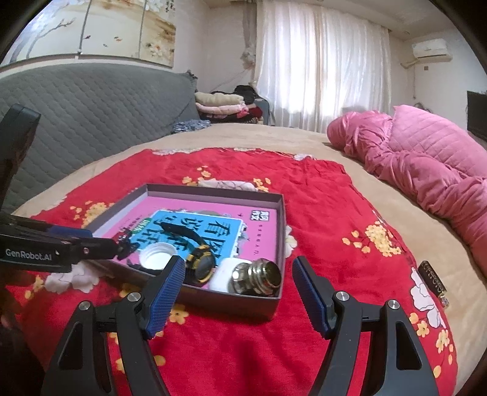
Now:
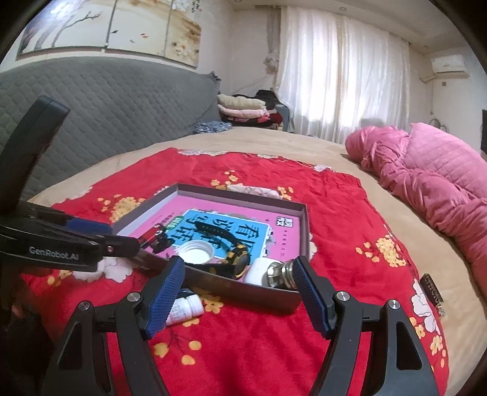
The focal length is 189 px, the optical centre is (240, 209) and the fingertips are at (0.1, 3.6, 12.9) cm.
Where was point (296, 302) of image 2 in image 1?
[272, 308]
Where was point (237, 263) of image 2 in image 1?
[198, 266]
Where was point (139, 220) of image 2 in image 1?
[106, 225]
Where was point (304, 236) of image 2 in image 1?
[281, 230]
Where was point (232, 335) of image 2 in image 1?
[198, 349]
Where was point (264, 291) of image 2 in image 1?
[233, 298]
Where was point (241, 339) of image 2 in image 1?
[209, 353]
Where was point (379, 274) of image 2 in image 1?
[371, 266]
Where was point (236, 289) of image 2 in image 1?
[202, 296]
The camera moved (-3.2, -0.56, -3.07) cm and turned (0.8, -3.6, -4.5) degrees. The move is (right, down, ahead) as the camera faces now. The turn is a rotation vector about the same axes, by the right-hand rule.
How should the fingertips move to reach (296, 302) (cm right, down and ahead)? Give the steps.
Same point in image 1: (272, 308)
Lens distortion: too large to triangulate
Estimated depth ~ 18.5 cm
Right of the camera ~ 6.3 cm
Down from the camera ~ 10.4 cm
From the fingertips = (right, down, depth) - fingertips = (6.3, 10.4, 18.5) - (0.1, 3.6, 12.9) = (6.2, 6.8, 5.6) cm
Would the fingertips close on that exact spot? no
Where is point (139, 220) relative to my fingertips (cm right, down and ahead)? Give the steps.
Same point in image 1: (106, 225)
Lens distortion: too large to triangulate
Estimated depth ~ 31.9 cm
Right of the camera ~ -19.0 cm
Down from the camera ~ 2.1 cm
From the fingertips = (right, down, depth) - fingertips = (-19.0, 2.1, 31.9) - (0.1, 3.6, 12.9) = (-19.1, -1.5, 19.0) cm
Would the fingertips close on that exact spot? no
